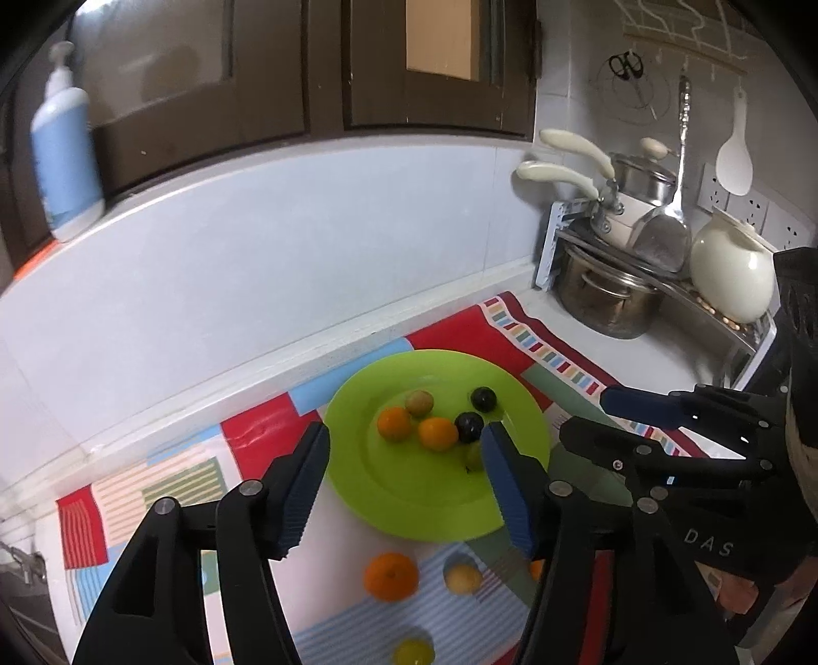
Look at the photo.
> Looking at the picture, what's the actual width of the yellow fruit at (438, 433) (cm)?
Around 3.6 centimetres, I'd say.
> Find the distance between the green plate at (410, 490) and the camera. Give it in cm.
Approximately 25.2 centimetres.
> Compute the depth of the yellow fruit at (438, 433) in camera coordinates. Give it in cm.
It's roughly 26.9 centimetres from the lens.
